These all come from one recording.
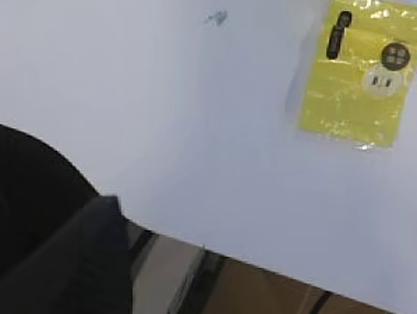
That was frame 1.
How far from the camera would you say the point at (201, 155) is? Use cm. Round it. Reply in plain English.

Depth: 28 cm.

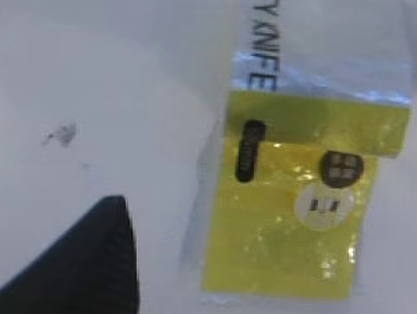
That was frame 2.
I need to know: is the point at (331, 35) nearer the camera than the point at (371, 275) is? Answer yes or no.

Yes.

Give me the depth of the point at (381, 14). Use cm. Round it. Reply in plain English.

15 cm, roughly.

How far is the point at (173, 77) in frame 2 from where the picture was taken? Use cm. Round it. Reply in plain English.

I'd say 16 cm.

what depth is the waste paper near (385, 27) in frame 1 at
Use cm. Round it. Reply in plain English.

Close to 23 cm.

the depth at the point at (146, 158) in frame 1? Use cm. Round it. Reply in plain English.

28 cm from the camera.

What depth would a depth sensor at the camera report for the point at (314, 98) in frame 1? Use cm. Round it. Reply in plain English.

The point at (314, 98) in frame 1 sits about 26 cm away.

